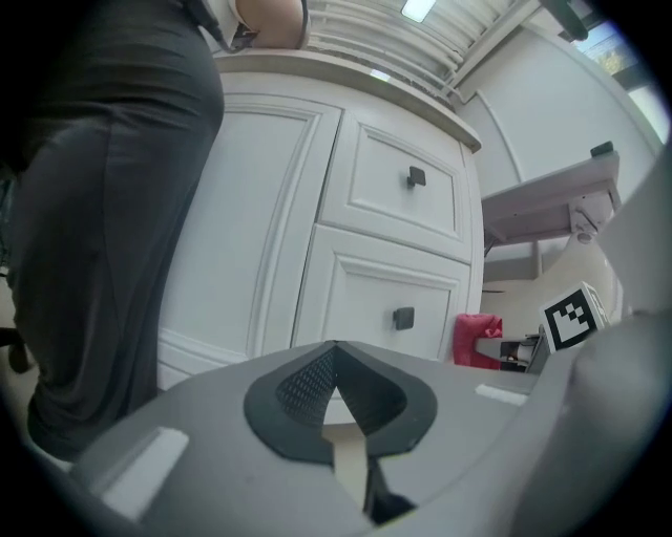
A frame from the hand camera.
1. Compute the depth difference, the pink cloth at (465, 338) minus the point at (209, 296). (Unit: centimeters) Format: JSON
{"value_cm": 4.9}
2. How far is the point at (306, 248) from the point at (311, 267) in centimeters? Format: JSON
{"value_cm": 2.4}
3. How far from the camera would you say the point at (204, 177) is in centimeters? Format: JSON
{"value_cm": 16.1}
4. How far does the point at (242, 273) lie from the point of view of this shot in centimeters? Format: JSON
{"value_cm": 16.6}
